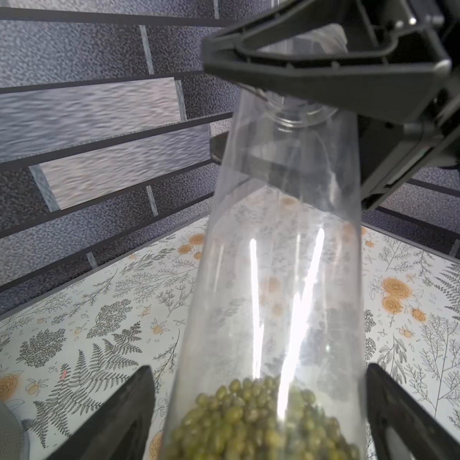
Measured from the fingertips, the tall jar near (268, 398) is 2.1 cm away.
